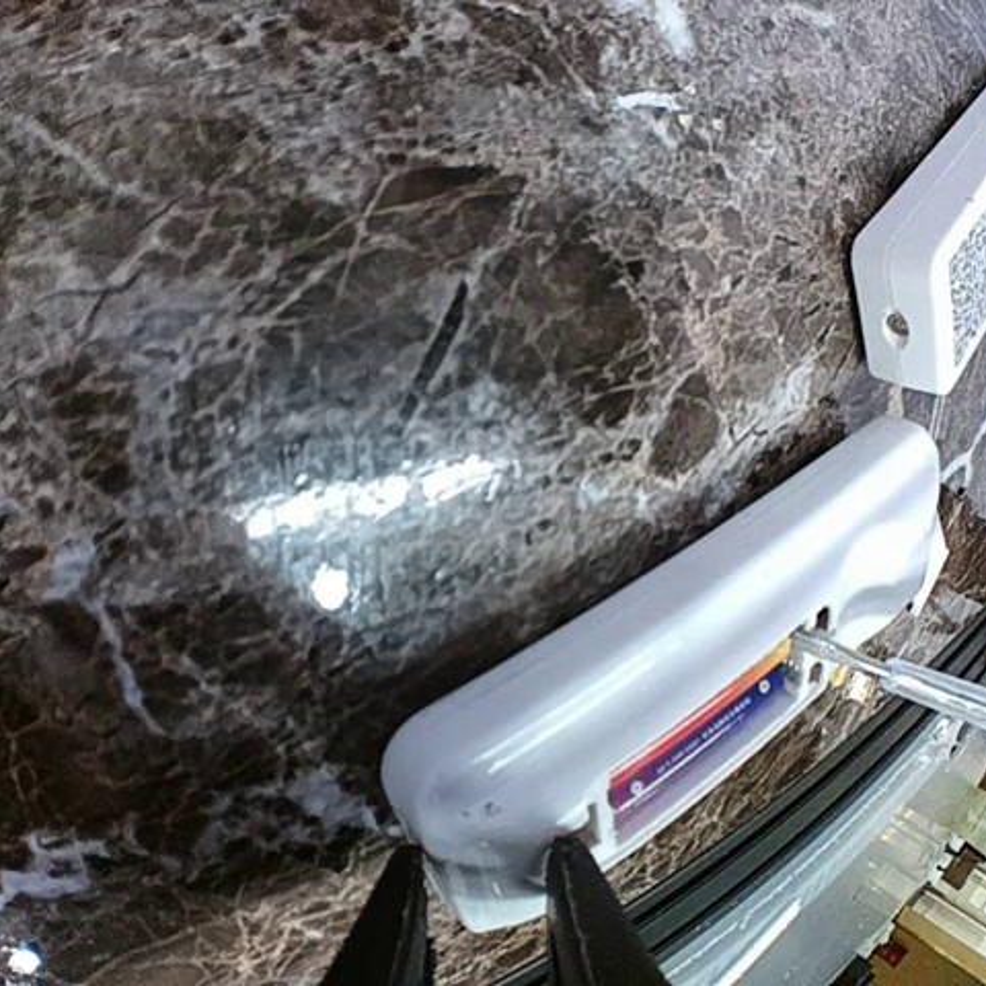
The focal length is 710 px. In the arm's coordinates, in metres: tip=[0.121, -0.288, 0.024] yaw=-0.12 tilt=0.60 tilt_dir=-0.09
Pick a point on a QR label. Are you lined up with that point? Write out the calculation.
QR label: pixel (972, 261)
Going straight down, the gripper lands at: (432, 805)
Gap right in the image: about 0.118 m
Gap up in the image: about 0.083 m
Image right, in the arm's axes = (cos(yaw), sin(yaw)) = (cos(-0.12), sin(-0.12)) = (0.993, -0.120)
Image up, in the arm's axes = (-sin(yaw), cos(yaw)) = (0.120, 0.993)
Move = gap right * image right + gap up * image up = 0.118 * (0.993, -0.120) + 0.083 * (0.120, 0.993) = (0.127, 0.068) m
Target = tip + move = (0.121, -0.288) + (0.127, 0.068) = (0.248, -0.220) m
Distance to move = sqrt(0.127^2 + 0.068^2) = 0.144 m
Lined up (within 0.02 m)? 0.144 >= 0.02, so no
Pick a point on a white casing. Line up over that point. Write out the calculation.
White casing: pixel (502, 769)
Going straight down, the gripper lands at: (432, 805)
Gap right in the image: about 0.002 m
Gap up in the image: about 0.020 m
Image right, in the arm's axes = (cos(yaw), sin(yaw)) = (cos(-0.12), sin(-0.12)) = (0.993, -0.120)
Image up, in the arm's axes = (-sin(yaw), cos(yaw)) = (0.120, 0.993)
Move = gap right * image right + gap up * image up = 0.002 * (0.993, -0.120) + 0.020 * (0.120, 0.993) = (0.004, 0.020) m
Target = tip + move = (0.121, -0.288) + (0.004, 0.020) = (0.125, -0.268) m
Distance to move = sqrt(0.004^2 + 0.020^2) = 0.02040 m
Lined up already (within 0.02 m)? 0.02040 >= 0.02, so no
